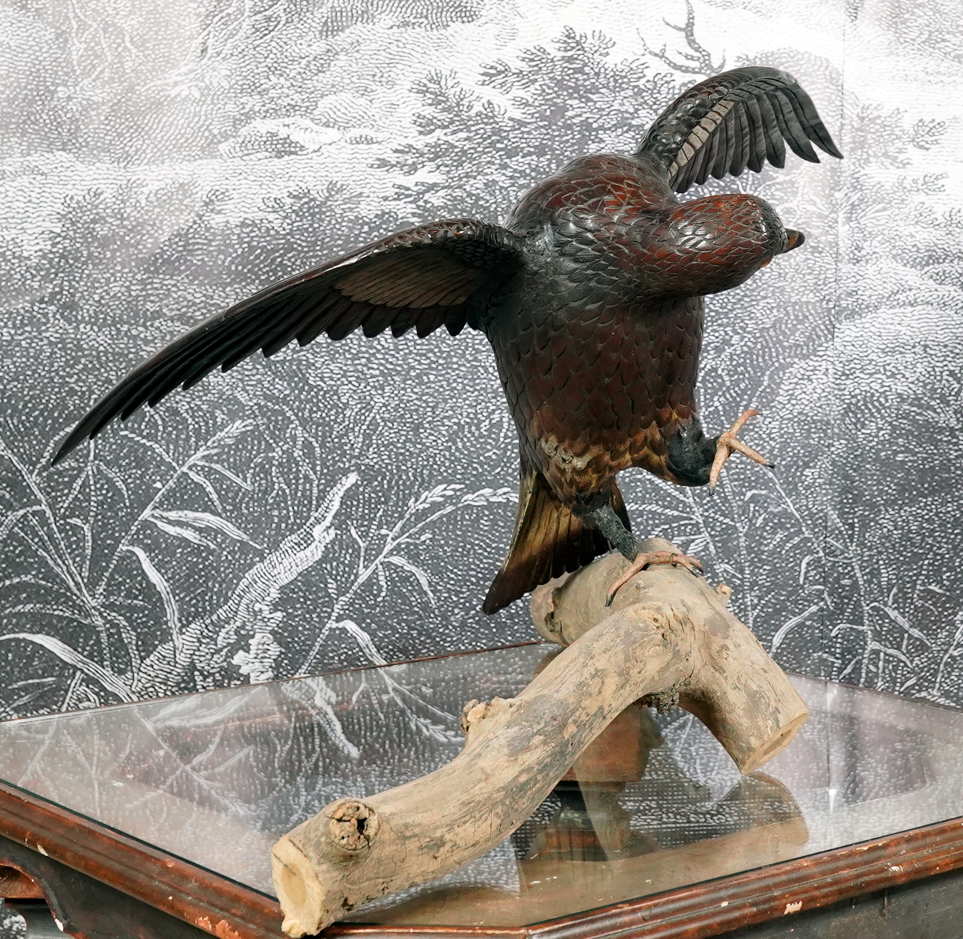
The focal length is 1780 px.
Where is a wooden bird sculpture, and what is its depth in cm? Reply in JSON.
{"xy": [557, 316], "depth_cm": 135.7}
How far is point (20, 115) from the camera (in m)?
1.823
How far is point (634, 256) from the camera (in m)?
1.320
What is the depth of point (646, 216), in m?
1.336
